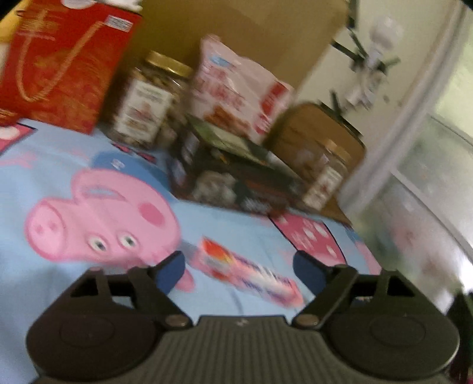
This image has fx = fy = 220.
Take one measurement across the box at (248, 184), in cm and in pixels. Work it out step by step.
True size ~ 21.1 cm
Edge pixels: (171, 150), (291, 203)
Size in the image = sqrt((291 - 171)**2 + (203 - 150)**2) = 131 px
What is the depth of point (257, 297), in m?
0.210
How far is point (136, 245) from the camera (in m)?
0.179
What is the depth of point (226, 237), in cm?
26.5
